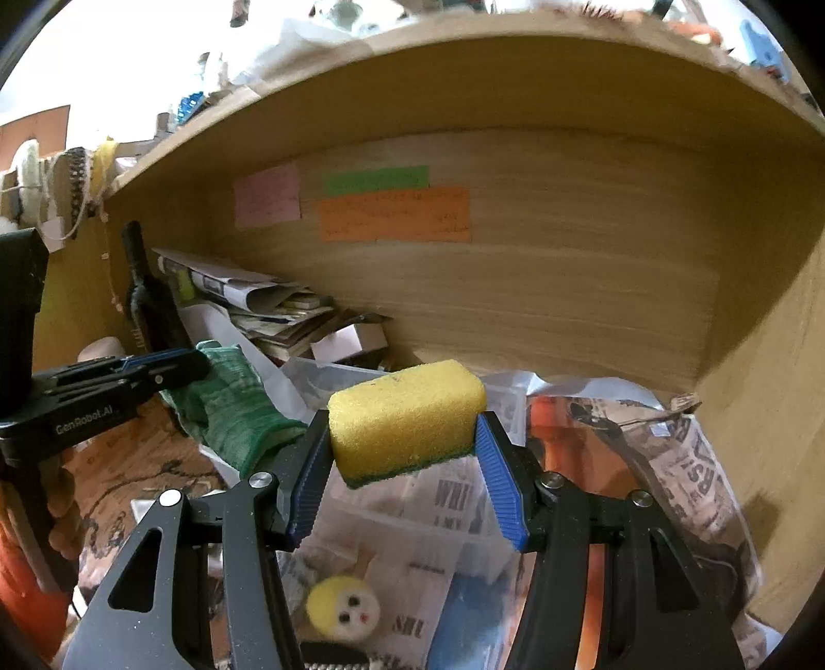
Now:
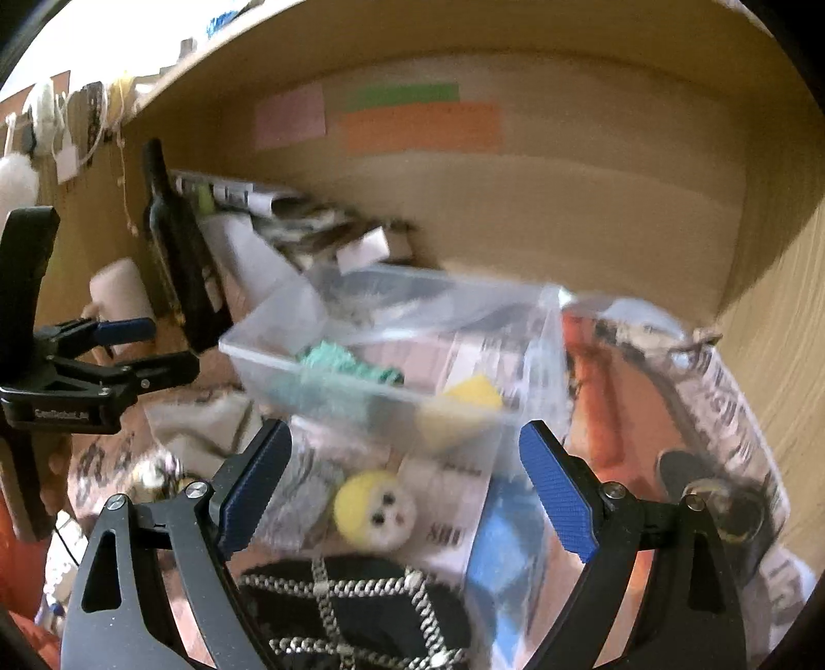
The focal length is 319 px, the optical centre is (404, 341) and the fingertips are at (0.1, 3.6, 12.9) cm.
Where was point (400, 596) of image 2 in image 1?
out of view
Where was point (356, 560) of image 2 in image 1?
[327, 646]
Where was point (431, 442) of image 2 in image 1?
[398, 544]
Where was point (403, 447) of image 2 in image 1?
[372, 548]
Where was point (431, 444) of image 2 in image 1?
[398, 545]
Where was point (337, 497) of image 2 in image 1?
[310, 596]
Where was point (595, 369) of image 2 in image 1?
[566, 454]
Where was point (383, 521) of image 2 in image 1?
[349, 620]
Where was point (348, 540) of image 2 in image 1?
[319, 632]
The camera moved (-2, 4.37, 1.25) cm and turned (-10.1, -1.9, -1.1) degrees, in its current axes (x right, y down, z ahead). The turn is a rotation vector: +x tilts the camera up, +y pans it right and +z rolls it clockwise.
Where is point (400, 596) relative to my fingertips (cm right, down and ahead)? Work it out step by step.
In image 1: out of view, so can't triangulate
Estimated depth: about 12.3 cm
Right of the camera: about -0.2 cm
Down from the camera: about 12.9 cm
From the fingertips = (right, down, depth) - fingertips = (-0.2, 12.9, 12.3) - (0.1, 3.6, 12.9) = (-0.3, 9.3, -0.6) cm
Between the fingers? no
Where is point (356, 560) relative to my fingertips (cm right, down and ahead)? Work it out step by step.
In image 1: (327, 646)
Lens distortion: too large to triangulate
Estimated depth: about 14.2 cm
Right of the camera: about -2.6 cm
Down from the camera: about 11.9 cm
From the fingertips = (right, down, depth) - fingertips = (-2.6, 11.9, 14.2) - (0.1, 3.6, 12.9) = (-2.7, 8.3, 1.3) cm
Between the fingers? no
